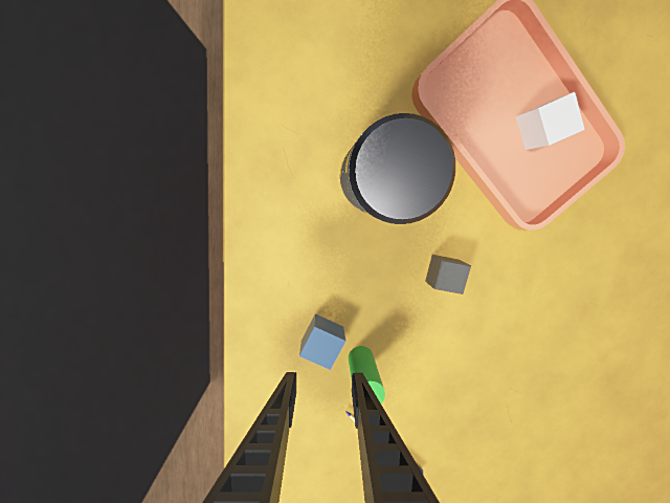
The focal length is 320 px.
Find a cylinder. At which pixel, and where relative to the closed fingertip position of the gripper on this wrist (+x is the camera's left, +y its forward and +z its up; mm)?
(366, 366), offset (-36, 173, -54)

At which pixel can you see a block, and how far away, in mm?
(322, 342), 319 mm

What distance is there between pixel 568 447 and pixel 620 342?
5.71 inches

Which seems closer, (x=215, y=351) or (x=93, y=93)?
(x=93, y=93)

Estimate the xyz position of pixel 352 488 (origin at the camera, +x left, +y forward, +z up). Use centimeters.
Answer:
(-2.1, 39.4, -28.9)

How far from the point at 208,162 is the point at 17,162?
0.70 meters

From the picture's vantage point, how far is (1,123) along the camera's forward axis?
37.8 centimetres

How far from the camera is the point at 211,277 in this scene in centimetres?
114.8

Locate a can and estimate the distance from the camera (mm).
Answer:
(399, 169), 217 mm

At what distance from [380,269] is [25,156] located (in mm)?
468

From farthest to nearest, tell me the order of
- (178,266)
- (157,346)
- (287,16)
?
(178,266)
(157,346)
(287,16)

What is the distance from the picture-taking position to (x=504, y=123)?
318 mm

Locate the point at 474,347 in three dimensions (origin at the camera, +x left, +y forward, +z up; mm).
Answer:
(-158, 366, -108)

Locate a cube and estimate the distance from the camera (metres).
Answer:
(447,274), 0.316 metres

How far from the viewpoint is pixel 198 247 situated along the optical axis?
102.8 cm

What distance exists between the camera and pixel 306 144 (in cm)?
31.6

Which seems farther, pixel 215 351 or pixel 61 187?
pixel 215 351

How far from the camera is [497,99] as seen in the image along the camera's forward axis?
31.4cm

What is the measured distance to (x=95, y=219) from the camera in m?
0.55

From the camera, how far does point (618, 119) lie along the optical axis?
0.33m

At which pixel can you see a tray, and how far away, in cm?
[504, 90], 31.2 cm

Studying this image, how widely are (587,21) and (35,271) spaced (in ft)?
2.29
